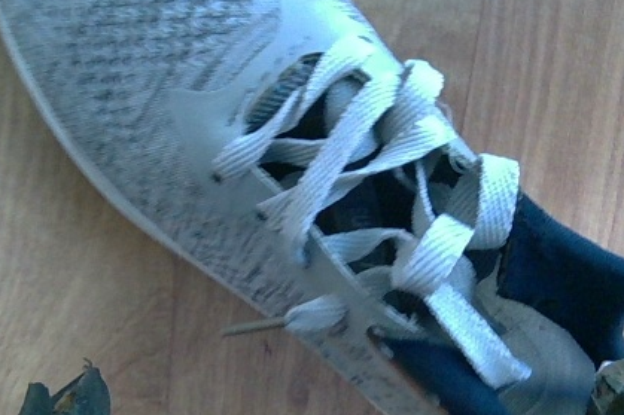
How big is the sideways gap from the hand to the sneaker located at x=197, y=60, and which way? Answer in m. 0.031 metres left
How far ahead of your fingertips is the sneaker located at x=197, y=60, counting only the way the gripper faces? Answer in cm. 7.0 centimetres
